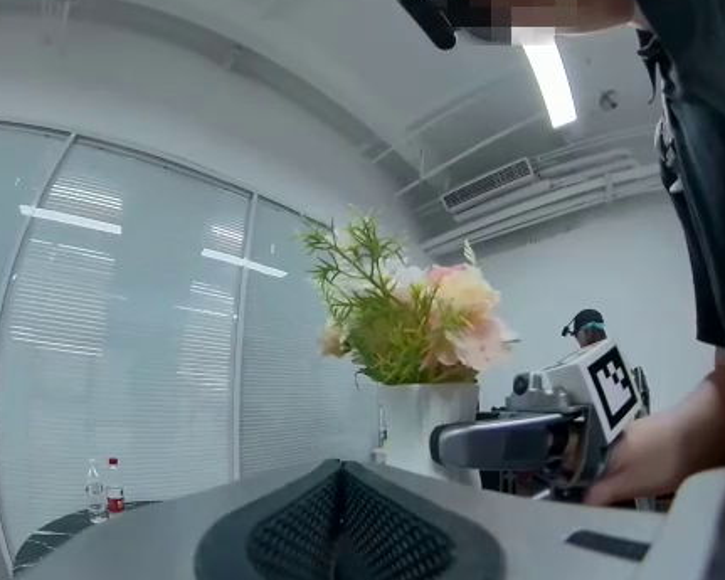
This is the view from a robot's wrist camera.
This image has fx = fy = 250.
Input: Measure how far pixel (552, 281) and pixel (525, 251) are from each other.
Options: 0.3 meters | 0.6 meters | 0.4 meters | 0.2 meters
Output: 0.4 meters
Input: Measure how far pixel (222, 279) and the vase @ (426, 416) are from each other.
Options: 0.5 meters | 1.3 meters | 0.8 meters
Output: 1.3 meters
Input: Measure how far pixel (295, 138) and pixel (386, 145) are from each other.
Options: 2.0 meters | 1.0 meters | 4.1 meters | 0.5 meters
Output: 1.0 meters
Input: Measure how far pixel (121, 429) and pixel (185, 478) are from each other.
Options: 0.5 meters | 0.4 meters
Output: 0.4 meters
